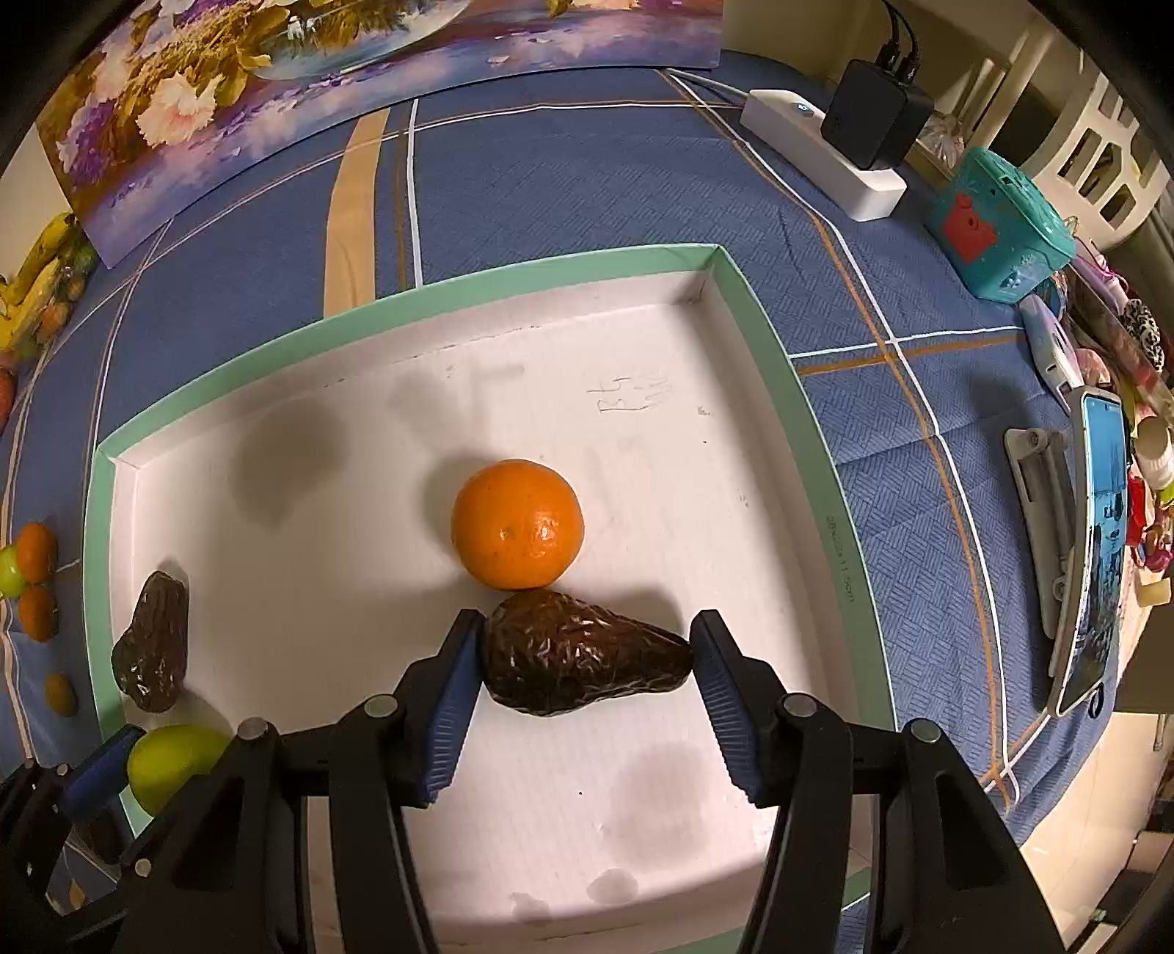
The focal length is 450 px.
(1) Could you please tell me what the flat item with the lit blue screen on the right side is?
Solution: It looks like a smartphone.
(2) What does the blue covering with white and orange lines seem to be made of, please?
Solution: Woven fabric.
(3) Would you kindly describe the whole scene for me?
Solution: A black gripper with blue finger pads reaches into a shallow white box with a green rim, closing around a dark, wrinkled, tapered object beside a round orange fruit. Another dark wrinkled object and a yellow-green fruit are on the left, near a second gripper. Around the box is a blue tablecloth with assorted items on it, and a floral painting stands at the back.
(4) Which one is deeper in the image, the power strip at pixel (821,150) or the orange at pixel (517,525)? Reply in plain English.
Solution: Seen from the camera, of the orange at pixel (517,525) and the power strip at pixel (821,150) the further one is the power strip.
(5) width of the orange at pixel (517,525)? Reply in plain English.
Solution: Measured across, the orange at pixel (517,525) comes to 35 millimetres.
